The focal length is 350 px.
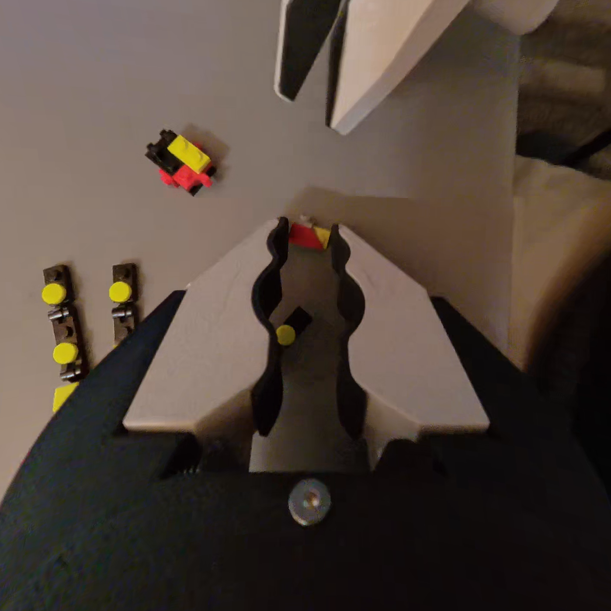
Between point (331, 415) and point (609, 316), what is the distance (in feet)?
0.451

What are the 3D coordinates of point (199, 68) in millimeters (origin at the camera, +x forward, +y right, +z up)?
(156, -51, 113)

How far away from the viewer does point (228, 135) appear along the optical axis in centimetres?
15.5

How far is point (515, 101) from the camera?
155mm

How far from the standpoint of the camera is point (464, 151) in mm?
154

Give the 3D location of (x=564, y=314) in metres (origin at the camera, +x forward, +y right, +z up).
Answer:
(0.182, 0.136, -0.004)

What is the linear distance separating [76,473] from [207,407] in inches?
0.85

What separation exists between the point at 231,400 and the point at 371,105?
3.07 inches

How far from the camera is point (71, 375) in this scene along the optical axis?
145 mm

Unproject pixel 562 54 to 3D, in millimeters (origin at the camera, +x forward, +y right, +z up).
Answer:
(881, 723, 704)

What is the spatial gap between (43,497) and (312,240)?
0.371ft

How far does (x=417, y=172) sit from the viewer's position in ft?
0.504

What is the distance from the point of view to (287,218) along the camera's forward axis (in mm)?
147

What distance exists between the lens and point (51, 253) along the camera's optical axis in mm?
152

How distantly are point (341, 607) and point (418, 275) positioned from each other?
125 mm

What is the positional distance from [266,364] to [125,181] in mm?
125

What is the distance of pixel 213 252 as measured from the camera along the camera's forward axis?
153mm

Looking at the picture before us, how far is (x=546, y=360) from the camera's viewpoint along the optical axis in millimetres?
176
